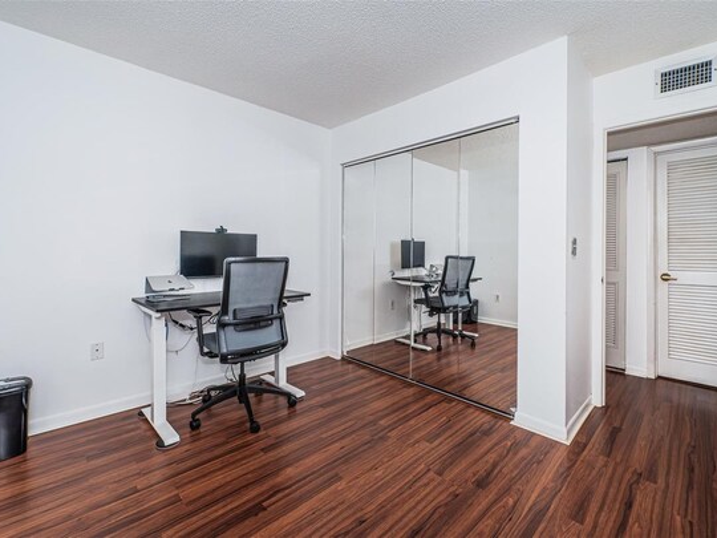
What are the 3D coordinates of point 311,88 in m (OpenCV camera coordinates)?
(-0.41, -1.56, 3.01)

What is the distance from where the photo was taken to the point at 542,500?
5.67ft

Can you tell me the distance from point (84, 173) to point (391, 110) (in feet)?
8.47

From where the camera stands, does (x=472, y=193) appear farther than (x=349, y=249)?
No

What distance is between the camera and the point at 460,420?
2.54m

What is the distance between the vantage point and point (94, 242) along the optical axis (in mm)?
2531

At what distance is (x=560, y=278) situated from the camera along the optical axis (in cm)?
227

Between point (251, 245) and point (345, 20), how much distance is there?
1.89 metres

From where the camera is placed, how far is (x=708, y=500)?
1713mm

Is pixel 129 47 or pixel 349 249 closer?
pixel 129 47

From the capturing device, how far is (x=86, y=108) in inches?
97.9

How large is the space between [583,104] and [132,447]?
12.7ft

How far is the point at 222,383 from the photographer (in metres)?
3.19

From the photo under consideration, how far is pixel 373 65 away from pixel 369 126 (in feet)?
3.17

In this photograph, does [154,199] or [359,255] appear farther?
[359,255]

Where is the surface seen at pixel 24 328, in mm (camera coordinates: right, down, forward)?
(-2187, 391, 2291)

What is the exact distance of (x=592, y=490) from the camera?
1.79 meters

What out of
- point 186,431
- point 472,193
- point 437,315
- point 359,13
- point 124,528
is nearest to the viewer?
point 124,528

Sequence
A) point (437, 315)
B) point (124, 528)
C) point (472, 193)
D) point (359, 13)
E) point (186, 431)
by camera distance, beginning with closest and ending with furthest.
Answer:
1. point (124, 528)
2. point (359, 13)
3. point (186, 431)
4. point (472, 193)
5. point (437, 315)

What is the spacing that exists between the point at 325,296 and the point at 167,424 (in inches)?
79.2

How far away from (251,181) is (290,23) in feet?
4.99

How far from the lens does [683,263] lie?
3313mm

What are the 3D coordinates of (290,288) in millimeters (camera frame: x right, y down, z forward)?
(-737, 215, 3748)
